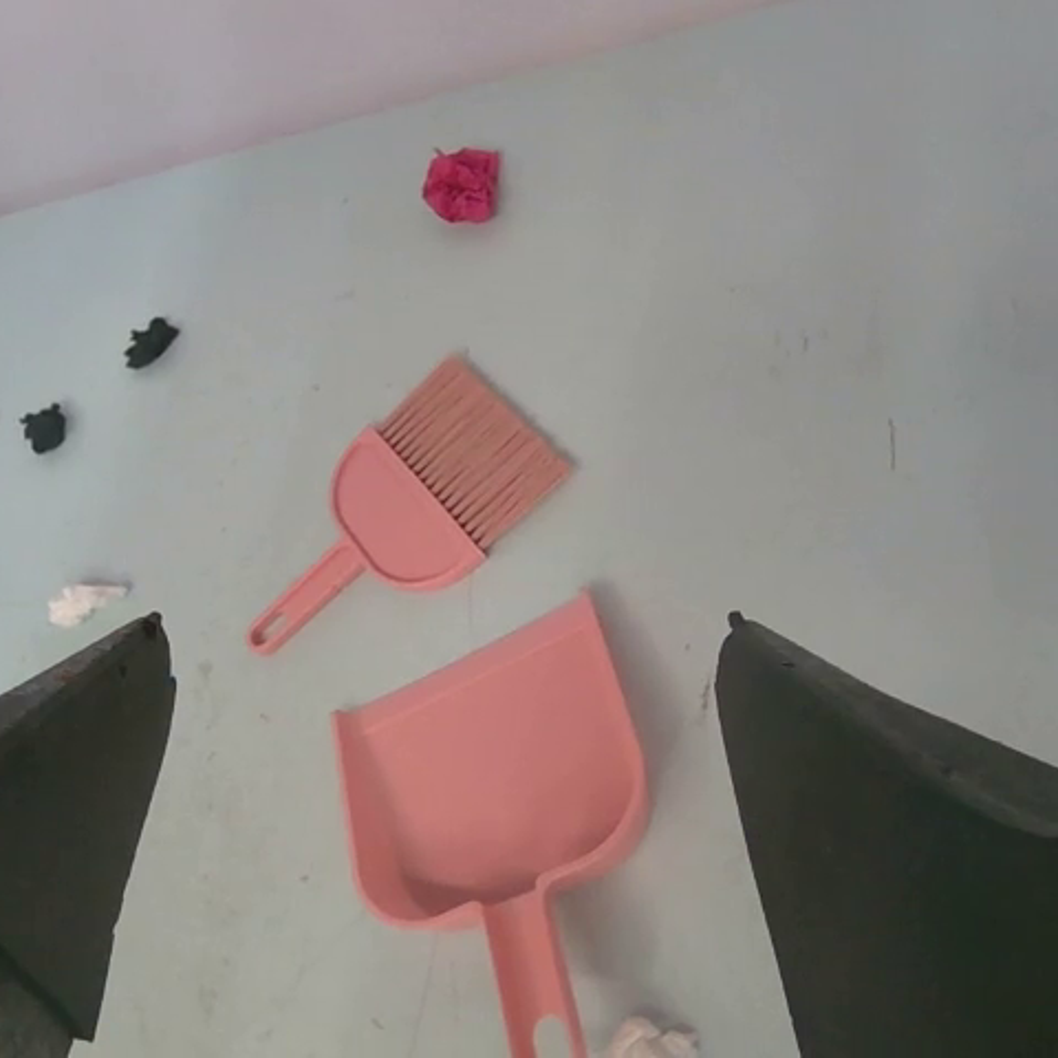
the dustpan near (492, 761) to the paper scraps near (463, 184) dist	36 centimetres.
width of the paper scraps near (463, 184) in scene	5 centimetres.
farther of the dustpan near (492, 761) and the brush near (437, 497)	The brush.
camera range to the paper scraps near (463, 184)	59 centimetres.
